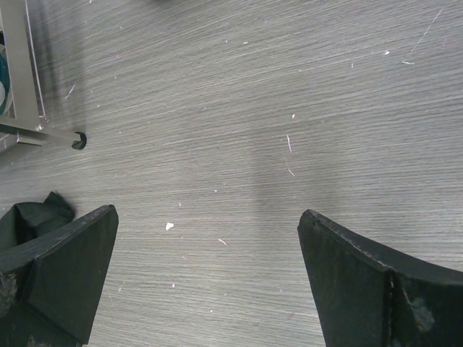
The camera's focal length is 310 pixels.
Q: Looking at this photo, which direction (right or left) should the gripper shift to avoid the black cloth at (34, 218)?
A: right
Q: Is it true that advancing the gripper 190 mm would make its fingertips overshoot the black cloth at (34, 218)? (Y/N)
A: Y
